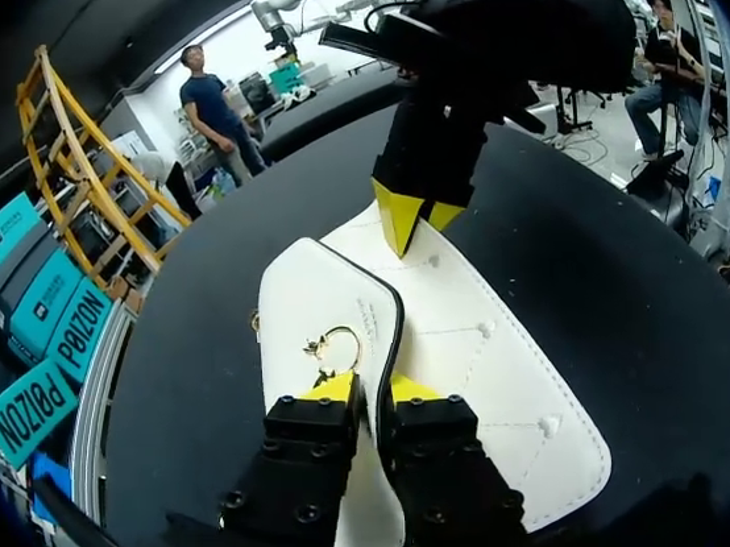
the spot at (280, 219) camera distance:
37.9 centimetres
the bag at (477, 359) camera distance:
11.0 centimetres
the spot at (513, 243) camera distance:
18.7 centimetres
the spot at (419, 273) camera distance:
15.4 centimetres
